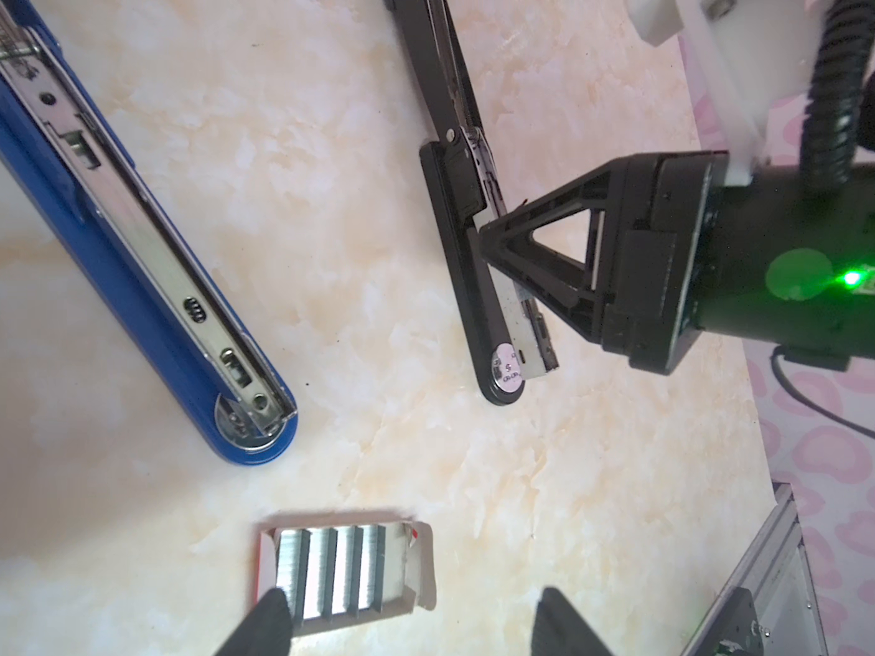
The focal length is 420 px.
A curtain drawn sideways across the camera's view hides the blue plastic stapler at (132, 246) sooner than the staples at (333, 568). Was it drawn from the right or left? left
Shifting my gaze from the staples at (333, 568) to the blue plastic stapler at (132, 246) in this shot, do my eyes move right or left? left
